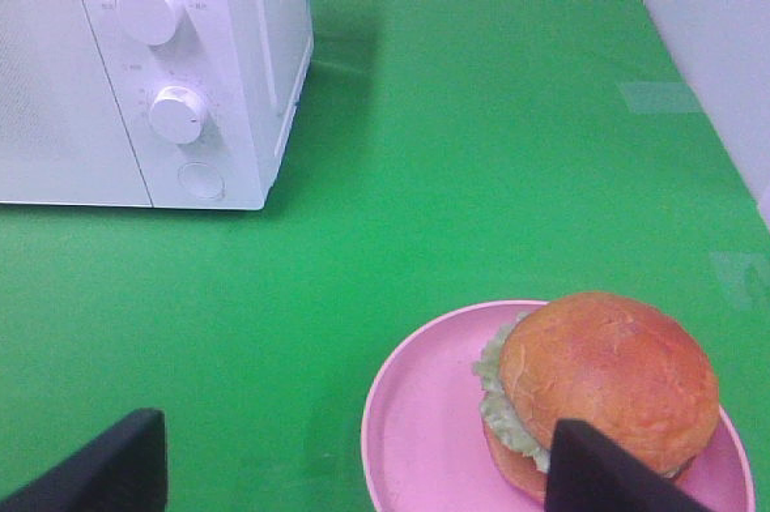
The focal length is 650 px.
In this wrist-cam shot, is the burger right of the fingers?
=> Yes
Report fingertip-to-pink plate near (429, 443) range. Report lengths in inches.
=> About 11 inches
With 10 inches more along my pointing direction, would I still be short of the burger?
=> No
